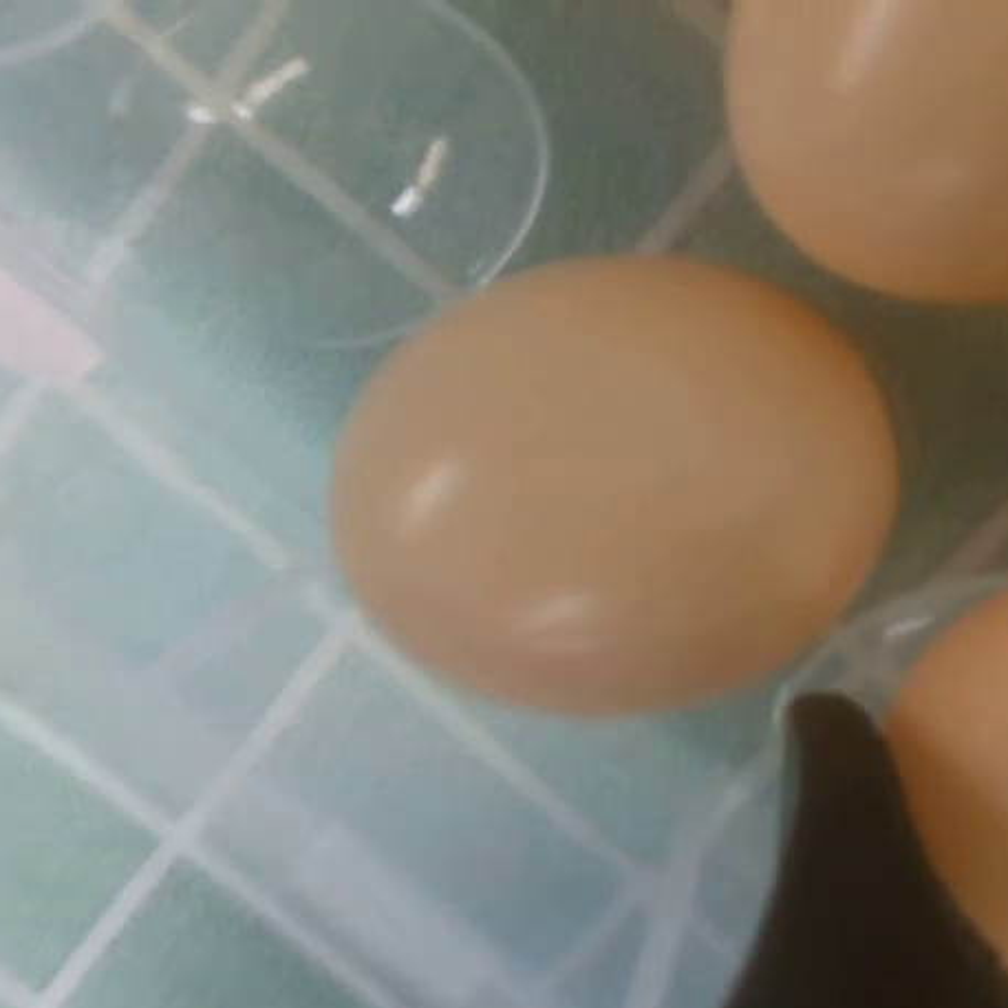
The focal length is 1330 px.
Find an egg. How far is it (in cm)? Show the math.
Pixel: (614, 484)
Edges: (335, 517), (896, 455)
Size in the image = √((896 - 335)² + (517 - 455)²) = 564 px
Real size ≈ 5.0 cm
Depth = focal length × real size / size in the image = 1330 × 5.0 / 564 = 11.8 cm
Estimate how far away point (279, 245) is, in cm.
15.1
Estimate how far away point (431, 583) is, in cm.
11.2
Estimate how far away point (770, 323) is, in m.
0.11
